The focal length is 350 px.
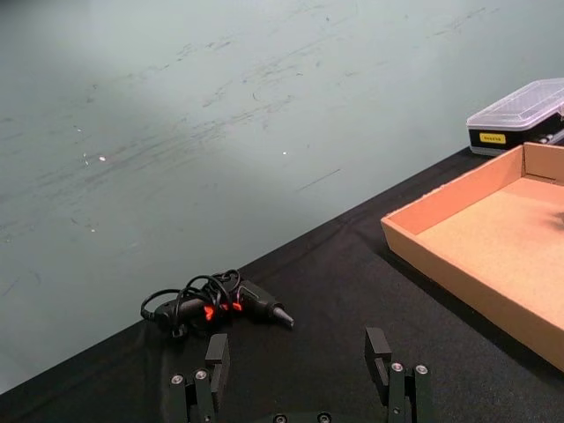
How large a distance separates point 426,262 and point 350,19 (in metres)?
0.560

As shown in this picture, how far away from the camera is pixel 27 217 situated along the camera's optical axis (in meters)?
0.610

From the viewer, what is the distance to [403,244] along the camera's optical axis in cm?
33.9

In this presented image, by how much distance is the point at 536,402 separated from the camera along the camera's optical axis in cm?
20.1

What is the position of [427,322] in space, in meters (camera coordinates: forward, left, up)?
(0.278, -0.116, -0.094)

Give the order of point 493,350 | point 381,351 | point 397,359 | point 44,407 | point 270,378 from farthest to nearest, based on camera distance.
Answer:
point 44,407
point 270,378
point 397,359
point 493,350
point 381,351

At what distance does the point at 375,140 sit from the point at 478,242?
0.480 m

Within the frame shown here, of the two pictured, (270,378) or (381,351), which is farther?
(270,378)

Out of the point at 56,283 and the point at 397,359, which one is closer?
the point at 397,359

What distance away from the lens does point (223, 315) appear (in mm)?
362

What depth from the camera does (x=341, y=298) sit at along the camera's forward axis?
339 mm

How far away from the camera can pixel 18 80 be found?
55.0 centimetres

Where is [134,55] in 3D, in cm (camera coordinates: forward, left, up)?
(58.8, 25.4, 25.8)

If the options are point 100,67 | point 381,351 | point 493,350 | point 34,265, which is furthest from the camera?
point 34,265

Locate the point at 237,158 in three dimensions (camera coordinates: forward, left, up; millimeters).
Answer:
(694, 92, 96)

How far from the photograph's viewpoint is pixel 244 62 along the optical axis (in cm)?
64.6

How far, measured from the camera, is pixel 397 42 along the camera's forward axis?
2.379 feet

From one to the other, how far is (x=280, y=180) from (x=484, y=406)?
22.42 inches

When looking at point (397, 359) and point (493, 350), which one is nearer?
point (493, 350)

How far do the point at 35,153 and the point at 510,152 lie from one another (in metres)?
0.708

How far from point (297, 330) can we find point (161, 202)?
1.469 ft

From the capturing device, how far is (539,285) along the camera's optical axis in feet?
0.876

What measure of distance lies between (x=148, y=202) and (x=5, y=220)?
23.8cm
